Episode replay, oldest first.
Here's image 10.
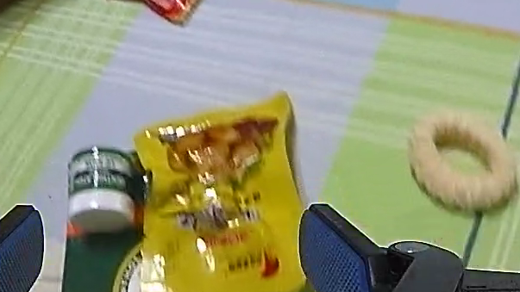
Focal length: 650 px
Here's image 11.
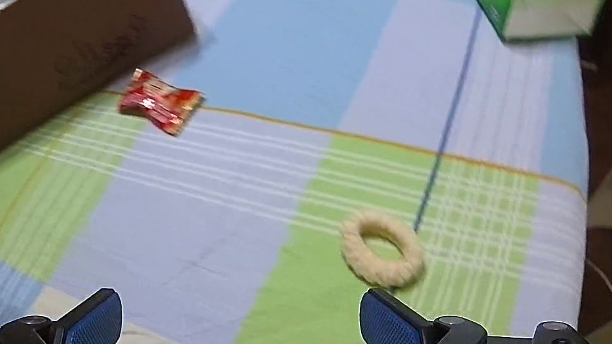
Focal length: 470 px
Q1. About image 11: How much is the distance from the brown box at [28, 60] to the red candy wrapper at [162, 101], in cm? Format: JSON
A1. {"value_cm": 11.8}

